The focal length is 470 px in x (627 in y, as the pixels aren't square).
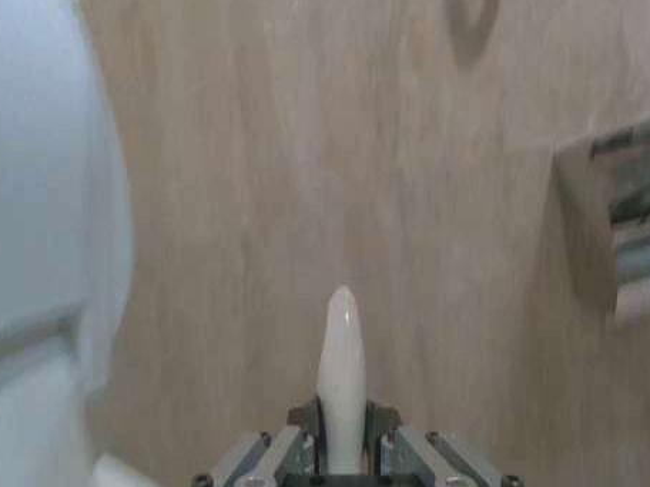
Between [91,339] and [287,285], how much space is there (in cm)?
35.5

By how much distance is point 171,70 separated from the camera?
0.64 m

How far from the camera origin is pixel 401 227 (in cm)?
55.8

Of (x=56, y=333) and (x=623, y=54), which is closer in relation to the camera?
(x=56, y=333)

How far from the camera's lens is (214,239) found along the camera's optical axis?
629 mm

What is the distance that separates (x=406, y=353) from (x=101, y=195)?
0.39 m

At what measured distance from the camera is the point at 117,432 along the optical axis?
27.75 inches

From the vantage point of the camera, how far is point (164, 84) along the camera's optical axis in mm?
644

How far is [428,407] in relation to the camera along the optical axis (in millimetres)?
559

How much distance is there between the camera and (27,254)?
0.804 ft

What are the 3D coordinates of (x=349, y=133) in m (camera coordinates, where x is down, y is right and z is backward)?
(-0.100, 0.030, -0.571)

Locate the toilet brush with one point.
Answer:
(341, 356)

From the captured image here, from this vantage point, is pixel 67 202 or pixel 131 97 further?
pixel 131 97

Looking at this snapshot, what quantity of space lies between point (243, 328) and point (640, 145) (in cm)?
47.6

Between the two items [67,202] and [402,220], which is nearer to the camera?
[67,202]

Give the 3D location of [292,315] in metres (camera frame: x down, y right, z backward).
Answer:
(0.073, -0.043, -0.624)

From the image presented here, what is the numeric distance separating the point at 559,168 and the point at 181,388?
54.1cm

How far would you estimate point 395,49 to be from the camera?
0.55 meters
